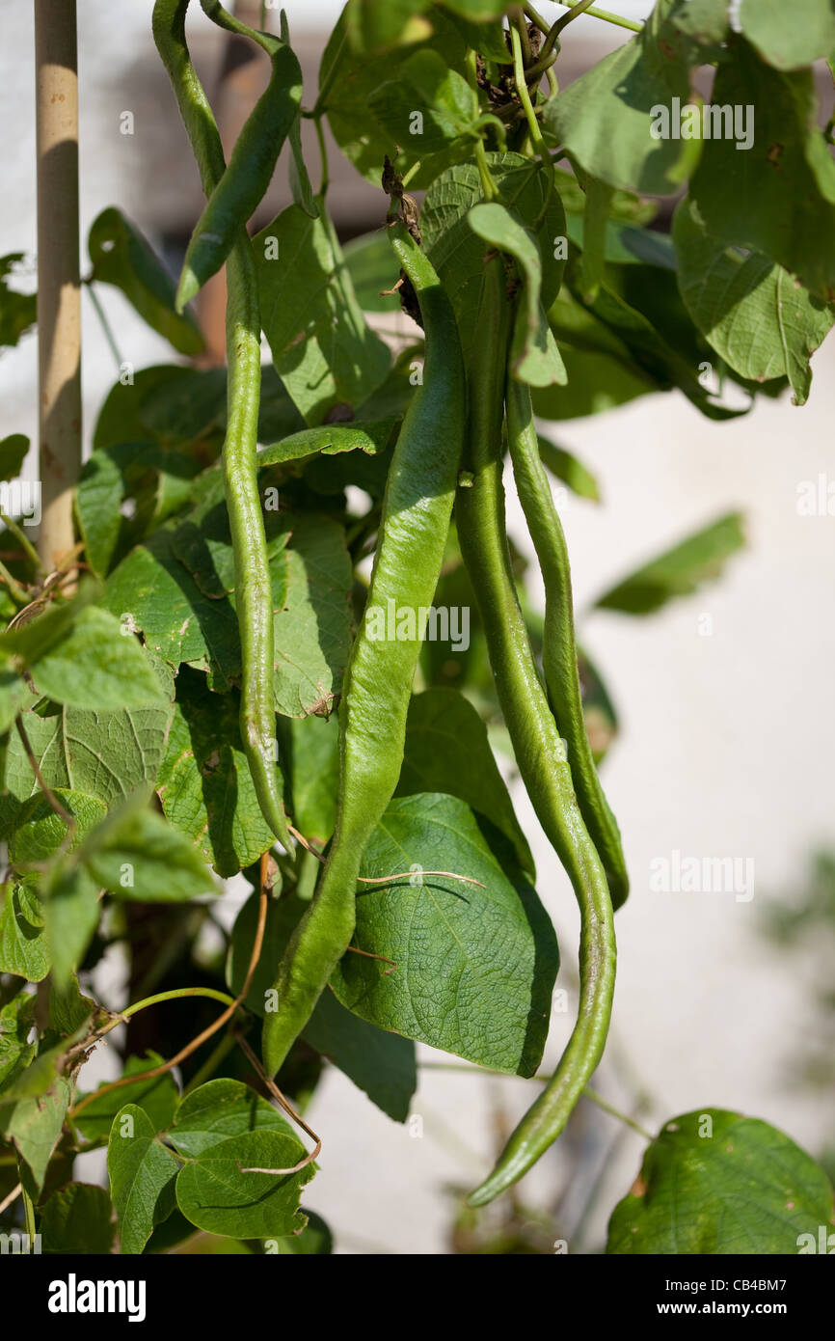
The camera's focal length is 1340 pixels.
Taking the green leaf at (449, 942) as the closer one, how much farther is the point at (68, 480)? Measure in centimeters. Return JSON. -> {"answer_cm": 6.1}
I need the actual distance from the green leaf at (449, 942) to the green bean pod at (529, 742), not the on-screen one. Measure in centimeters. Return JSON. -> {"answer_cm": 5.6}
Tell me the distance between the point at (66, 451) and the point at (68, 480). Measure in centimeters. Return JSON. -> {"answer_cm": 0.9}
